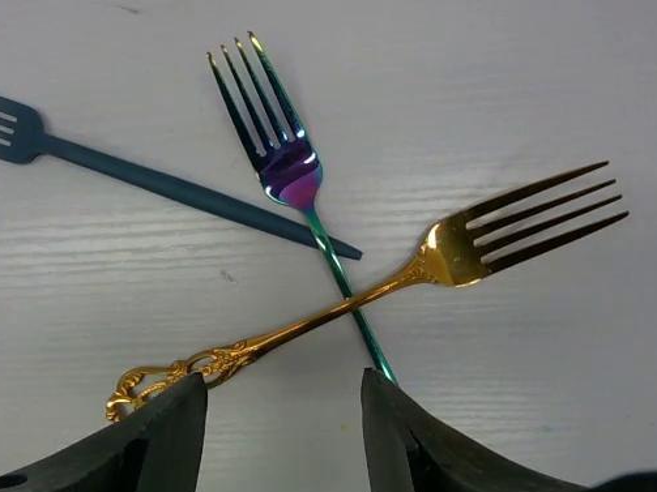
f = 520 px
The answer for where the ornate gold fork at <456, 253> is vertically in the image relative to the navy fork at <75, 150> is down.
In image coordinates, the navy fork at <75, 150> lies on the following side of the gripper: left.
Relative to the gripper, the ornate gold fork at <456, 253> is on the right.
